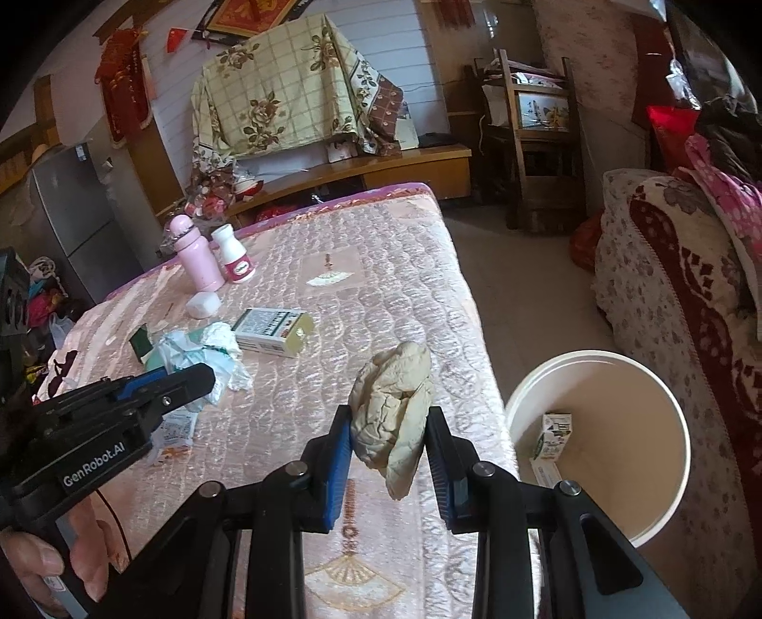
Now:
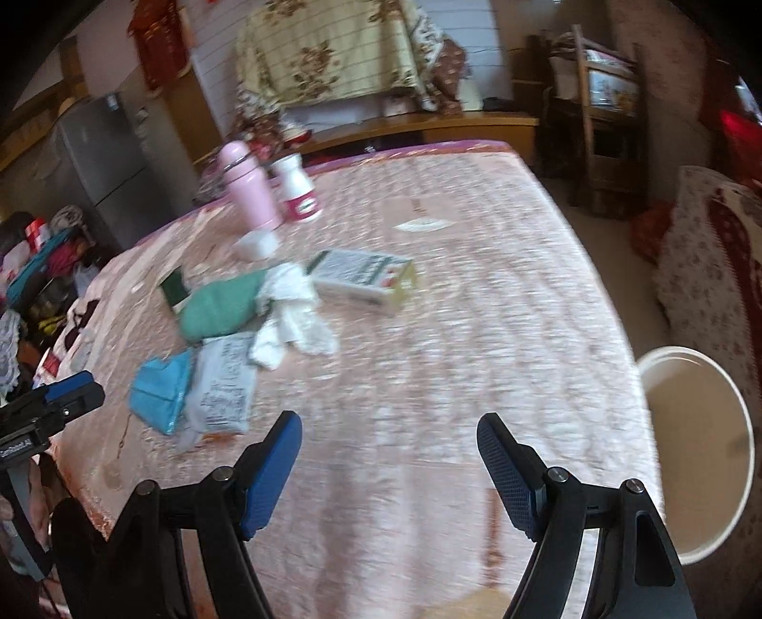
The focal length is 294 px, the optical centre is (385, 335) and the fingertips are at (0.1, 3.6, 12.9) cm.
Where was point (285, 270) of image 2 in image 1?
[215, 329]
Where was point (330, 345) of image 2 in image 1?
[247, 383]
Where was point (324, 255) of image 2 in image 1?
[246, 313]
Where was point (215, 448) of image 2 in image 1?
[173, 461]
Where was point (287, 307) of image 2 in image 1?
[218, 357]
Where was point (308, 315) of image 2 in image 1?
[233, 361]
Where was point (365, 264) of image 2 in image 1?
[272, 319]
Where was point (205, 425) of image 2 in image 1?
[163, 442]
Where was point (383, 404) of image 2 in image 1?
[279, 422]
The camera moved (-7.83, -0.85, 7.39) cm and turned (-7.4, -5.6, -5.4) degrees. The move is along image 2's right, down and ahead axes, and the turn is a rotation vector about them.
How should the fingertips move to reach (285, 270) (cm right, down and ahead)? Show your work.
Match in image 1: (215, 329)
Lens distortion: too large to triangulate
Depth by eye ~ 24.9 cm
Right of the camera ~ -9.0 cm
Down from the camera ~ -5.9 cm
From the fingertips = (right, down, depth) - fingertips = (-9.0, -5.9, 24.9) - (0.1, 3.6, 12.9) = (-9.1, -9.5, 12.0) cm
Between the fingers? no
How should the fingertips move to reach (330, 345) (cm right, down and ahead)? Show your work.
Match in image 1: (247, 383)
Lens distortion: too large to triangulate
Depth by eye ~ 23.5 cm
Right of the camera = (x - centre x) * depth / focal length = (330 - 385) * 23.5 / 294 = -4.4 cm
Down from the camera = (y - centre y) * depth / focal length = (345 - 335) * 23.5 / 294 = 0.8 cm
From the fingertips = (right, down, depth) - fingertips = (-4.4, 0.8, 23.5) - (0.1, 3.6, 12.9) = (-4.5, -2.8, 10.6) cm
Between the fingers? no
